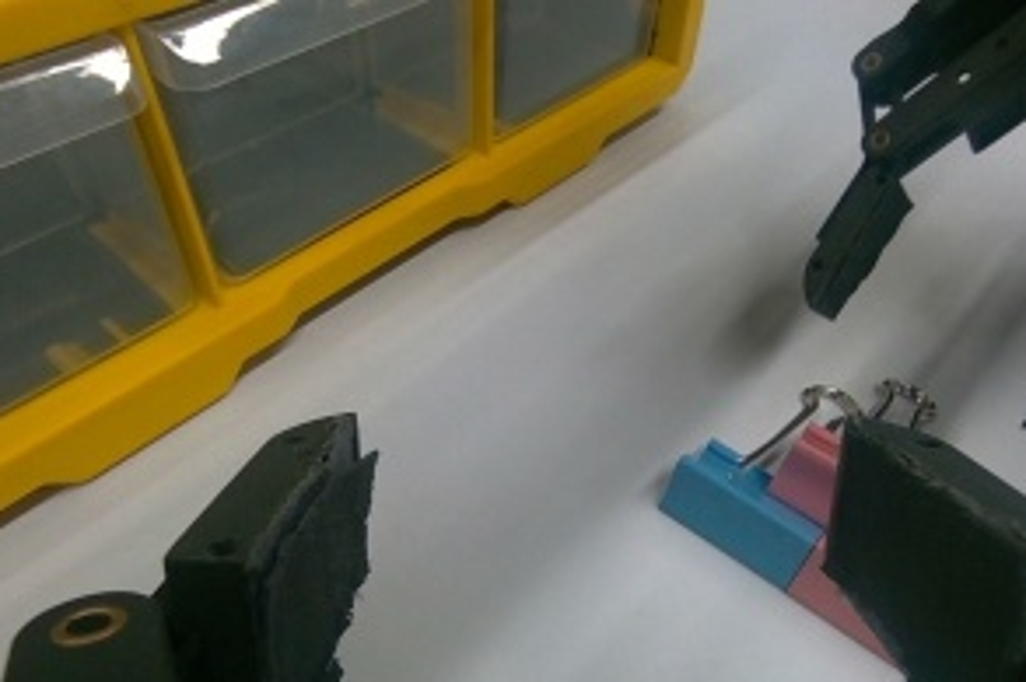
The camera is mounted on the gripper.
Operator: From the image, estimate how long the blue clip seen at (719, 501) really is. Answer in a sentence.
Robot: End to end, the blue clip seen at (719, 501) spans about 4.0 cm.
Operator: What depth does the camera see the blue clip seen at (719, 501) at? Answer in a sentence.
Robot: In camera coordinates, the blue clip seen at (719, 501) has a depth of 20.6 cm.
